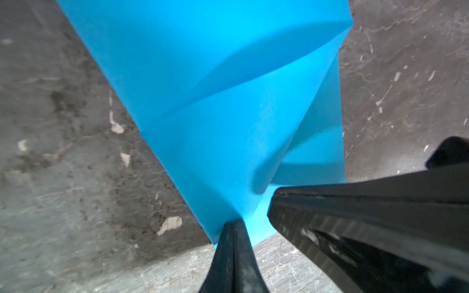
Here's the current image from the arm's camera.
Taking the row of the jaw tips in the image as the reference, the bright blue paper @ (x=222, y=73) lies above it.
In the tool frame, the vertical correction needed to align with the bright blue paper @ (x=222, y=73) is 3 inches up.
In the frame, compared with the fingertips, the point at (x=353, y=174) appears higher.
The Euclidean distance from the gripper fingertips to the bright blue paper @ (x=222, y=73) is 3 inches.
